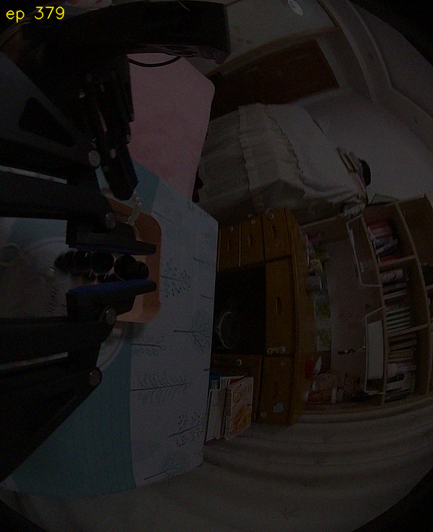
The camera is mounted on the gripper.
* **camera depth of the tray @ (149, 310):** 31.0 cm.
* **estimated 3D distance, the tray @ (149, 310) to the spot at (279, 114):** 217.4 cm.
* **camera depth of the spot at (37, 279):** 20.5 cm.
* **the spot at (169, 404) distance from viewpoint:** 31.8 cm.
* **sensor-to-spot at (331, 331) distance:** 113.9 cm.
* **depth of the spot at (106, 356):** 26.0 cm.
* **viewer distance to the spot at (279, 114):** 151.7 cm.
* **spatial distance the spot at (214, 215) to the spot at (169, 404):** 128.9 cm.
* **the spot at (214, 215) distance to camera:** 143.3 cm.
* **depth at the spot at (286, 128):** 138.3 cm.
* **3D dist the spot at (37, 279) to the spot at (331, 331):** 149.4 cm.
